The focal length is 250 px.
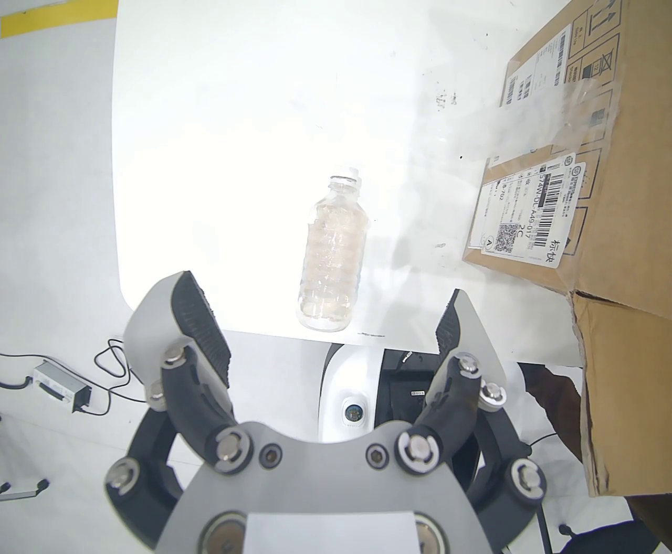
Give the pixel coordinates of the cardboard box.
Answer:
(604,156)

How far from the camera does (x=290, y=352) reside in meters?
1.04

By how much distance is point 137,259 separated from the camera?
33.8cm

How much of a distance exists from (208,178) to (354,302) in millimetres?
242

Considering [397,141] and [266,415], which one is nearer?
[397,141]

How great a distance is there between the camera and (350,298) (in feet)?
0.99

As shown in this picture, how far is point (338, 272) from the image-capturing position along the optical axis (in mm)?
278

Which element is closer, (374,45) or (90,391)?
(374,45)

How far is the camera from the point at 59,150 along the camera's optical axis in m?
0.92

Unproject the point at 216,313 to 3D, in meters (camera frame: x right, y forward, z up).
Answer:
(-0.154, 0.346, -0.048)

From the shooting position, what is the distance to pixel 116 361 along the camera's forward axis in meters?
1.08

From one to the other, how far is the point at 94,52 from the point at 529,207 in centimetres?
148.7

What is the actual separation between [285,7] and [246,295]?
34.6 cm

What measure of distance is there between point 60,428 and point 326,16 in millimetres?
1986

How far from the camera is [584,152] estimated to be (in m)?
0.15

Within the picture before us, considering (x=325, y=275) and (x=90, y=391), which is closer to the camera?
(x=325, y=275)

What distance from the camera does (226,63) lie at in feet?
0.92

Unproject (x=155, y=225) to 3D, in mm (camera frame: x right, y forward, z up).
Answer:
(-228, 326, 71)
